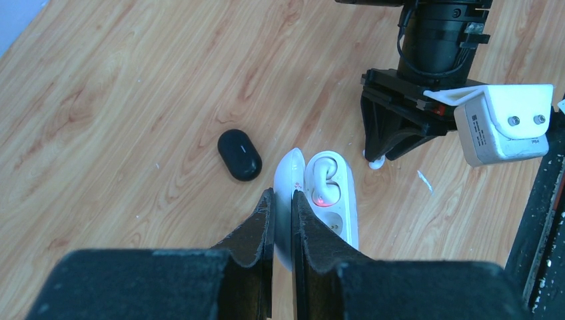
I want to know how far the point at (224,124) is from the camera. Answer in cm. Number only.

36.9

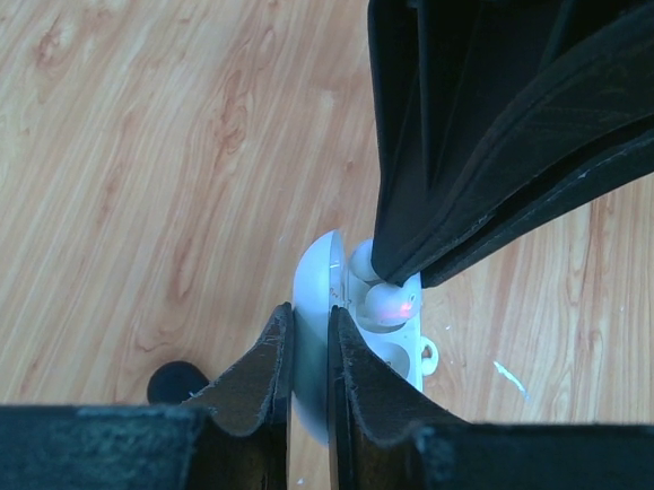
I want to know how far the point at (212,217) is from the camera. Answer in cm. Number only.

38.2

